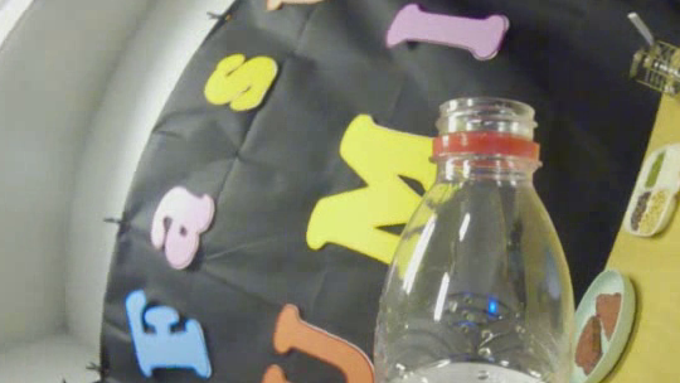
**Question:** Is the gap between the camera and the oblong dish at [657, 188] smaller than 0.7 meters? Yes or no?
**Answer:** yes

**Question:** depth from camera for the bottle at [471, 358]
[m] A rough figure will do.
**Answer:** 0.08

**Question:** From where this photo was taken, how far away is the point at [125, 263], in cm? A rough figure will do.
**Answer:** 126

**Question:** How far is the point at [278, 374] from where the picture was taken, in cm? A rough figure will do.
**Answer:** 87

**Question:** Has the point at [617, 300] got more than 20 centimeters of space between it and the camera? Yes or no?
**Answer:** yes

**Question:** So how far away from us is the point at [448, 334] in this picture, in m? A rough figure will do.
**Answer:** 0.09

